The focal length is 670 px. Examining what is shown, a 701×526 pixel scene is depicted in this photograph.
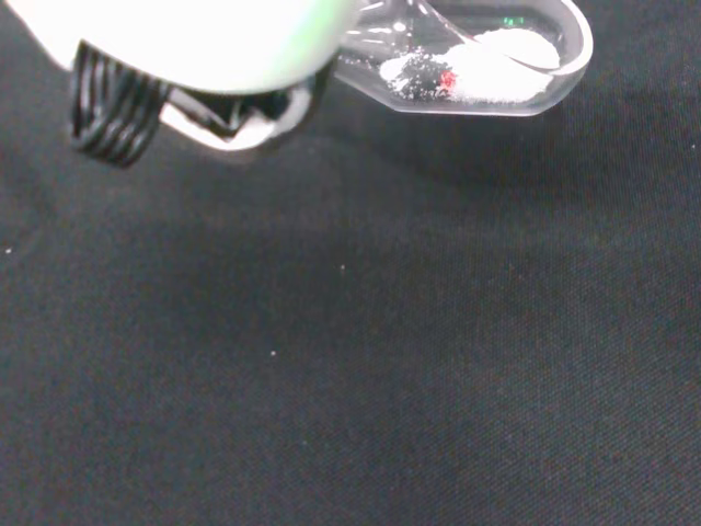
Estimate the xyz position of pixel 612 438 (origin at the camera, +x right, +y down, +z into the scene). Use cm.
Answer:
(5.1, 3.5, 13.3)

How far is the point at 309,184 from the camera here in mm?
168

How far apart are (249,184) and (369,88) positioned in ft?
0.134

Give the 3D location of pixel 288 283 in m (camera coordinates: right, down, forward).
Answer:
(-0.015, 0.004, 0.155)

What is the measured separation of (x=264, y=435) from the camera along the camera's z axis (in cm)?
13.8

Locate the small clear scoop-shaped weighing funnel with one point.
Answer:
(482, 60)

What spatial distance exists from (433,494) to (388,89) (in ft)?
0.333

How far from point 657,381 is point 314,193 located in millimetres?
88

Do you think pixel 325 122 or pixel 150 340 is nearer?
pixel 150 340

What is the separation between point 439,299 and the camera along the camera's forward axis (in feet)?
0.493

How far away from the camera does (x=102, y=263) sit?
0.527 ft

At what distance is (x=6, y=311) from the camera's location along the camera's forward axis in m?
0.156

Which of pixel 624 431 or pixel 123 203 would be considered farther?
pixel 123 203

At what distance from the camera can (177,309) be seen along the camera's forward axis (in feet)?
0.503

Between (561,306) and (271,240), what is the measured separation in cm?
6.9

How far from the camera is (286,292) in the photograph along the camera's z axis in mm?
154

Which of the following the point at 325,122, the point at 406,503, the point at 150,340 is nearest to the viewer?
the point at 406,503

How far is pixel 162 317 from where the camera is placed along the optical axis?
6.01 inches
